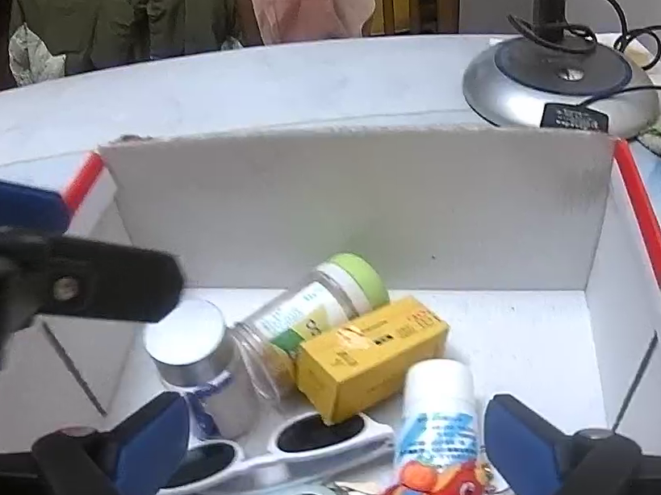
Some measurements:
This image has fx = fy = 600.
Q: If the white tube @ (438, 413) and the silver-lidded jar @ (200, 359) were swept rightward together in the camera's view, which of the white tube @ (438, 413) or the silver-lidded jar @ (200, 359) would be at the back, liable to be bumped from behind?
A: the silver-lidded jar
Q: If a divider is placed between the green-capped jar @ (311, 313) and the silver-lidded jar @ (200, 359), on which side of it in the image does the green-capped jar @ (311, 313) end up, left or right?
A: right
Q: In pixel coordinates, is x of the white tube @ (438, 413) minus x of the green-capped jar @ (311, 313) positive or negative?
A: positive
